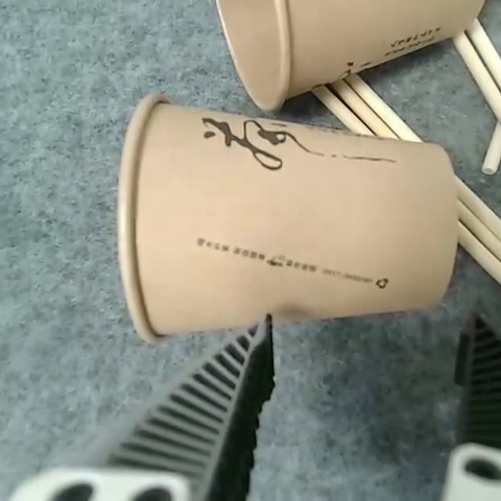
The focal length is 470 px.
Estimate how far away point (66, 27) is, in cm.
21.8
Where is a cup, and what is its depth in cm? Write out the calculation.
Location: (251, 218)
Endpoints: (118, 222), (453, 181)
Apparent span = sqrt((453 - 118)^2 + (222 - 181)^2) = 337 px
Physical span: about 9.0 cm
Distance = focal length * physical span / apparent span = 470 * 9.0 / 337 = 12.6 cm
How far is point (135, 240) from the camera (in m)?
0.12
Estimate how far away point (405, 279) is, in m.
0.13
